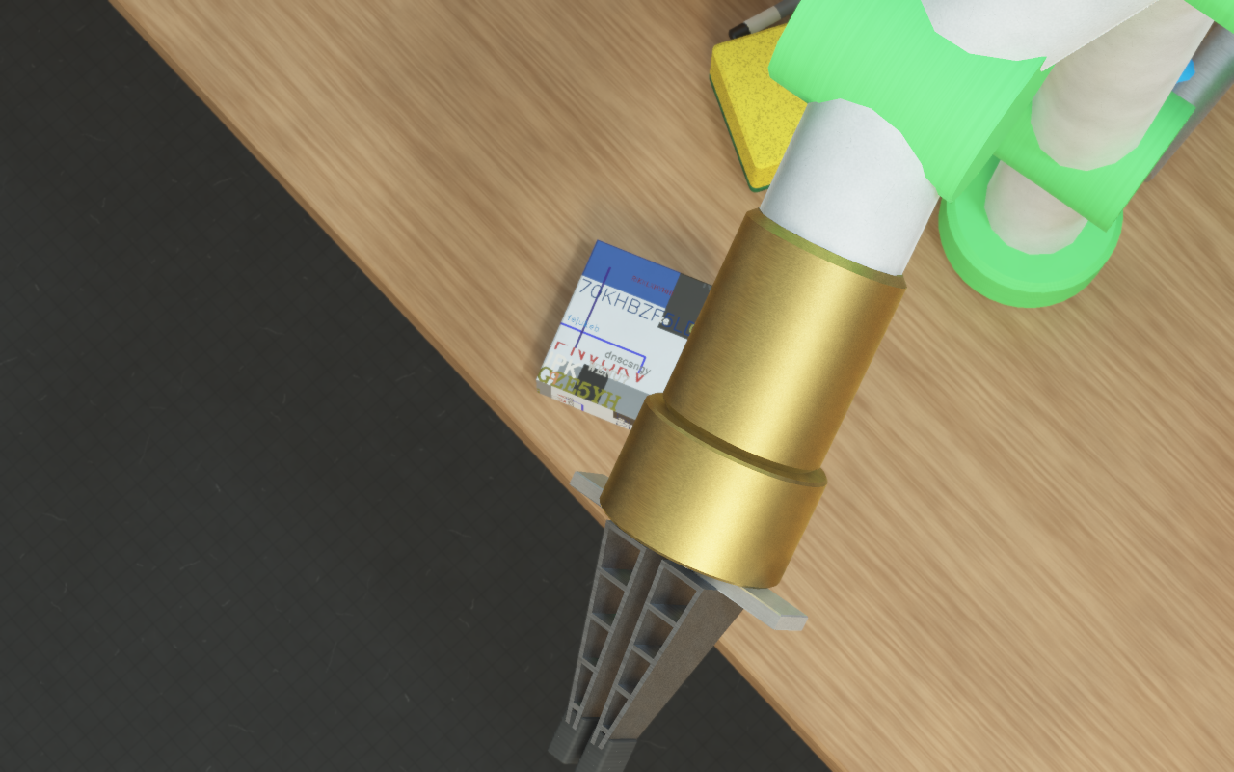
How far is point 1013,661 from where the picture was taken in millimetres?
1155

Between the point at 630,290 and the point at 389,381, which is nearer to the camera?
the point at 630,290

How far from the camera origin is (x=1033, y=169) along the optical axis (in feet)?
3.48

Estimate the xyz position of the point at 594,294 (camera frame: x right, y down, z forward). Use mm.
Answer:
(-12, -47, 1172)

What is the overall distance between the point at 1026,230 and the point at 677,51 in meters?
0.22

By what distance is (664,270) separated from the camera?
1176mm

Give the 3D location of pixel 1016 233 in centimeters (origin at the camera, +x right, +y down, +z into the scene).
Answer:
(20.1, -7.7, 115.4)

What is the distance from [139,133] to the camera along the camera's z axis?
2.22 metres

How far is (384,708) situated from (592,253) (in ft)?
3.27

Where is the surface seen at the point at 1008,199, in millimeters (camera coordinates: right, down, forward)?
(193, -92, 1131)

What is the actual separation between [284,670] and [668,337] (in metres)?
1.02

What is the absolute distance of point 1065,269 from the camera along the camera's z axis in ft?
3.84

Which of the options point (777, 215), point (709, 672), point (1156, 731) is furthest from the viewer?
point (709, 672)

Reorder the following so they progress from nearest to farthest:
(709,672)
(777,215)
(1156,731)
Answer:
(777,215)
(1156,731)
(709,672)

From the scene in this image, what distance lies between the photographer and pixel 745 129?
1183mm

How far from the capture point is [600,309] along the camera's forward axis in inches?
46.07

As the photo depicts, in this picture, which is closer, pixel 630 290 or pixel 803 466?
pixel 803 466

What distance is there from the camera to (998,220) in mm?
1161

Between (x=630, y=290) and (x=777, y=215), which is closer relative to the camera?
(x=777, y=215)

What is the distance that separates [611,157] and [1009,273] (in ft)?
0.72

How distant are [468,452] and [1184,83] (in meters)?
1.06

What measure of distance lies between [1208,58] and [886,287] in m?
0.52

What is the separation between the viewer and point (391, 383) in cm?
216.3
